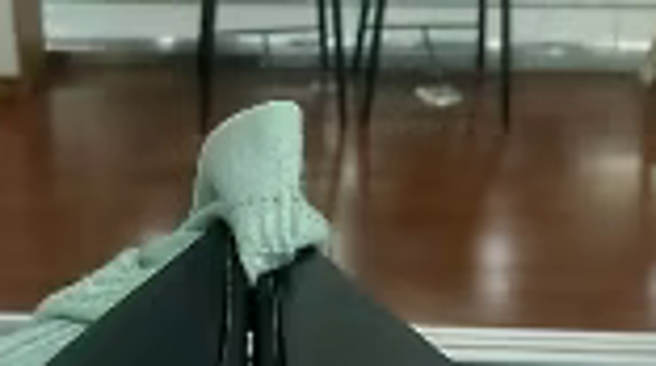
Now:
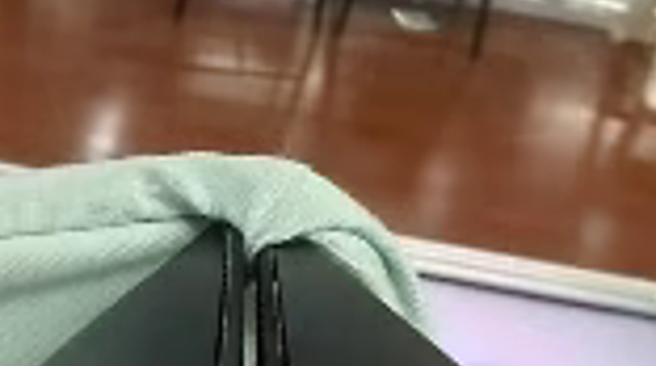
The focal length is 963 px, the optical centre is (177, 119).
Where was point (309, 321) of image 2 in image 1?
on the gripper
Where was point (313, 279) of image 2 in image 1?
on the gripper
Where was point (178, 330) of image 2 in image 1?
on the gripper
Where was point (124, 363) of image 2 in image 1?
on the gripper
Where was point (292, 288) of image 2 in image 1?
on the gripper
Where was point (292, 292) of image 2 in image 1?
on the gripper
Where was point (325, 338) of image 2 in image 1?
on the gripper
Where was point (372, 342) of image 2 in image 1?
on the gripper
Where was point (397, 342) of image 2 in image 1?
on the gripper
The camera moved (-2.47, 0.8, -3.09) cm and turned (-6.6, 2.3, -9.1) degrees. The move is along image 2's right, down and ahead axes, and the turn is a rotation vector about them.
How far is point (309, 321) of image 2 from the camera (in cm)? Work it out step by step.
Match in image 1: it moves with the camera, so can't triangulate
Estimated depth ≈ 13.4 cm
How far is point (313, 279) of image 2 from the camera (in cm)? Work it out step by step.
Match in image 1: it moves with the camera, so can't triangulate
Estimated depth ≈ 14.9 cm
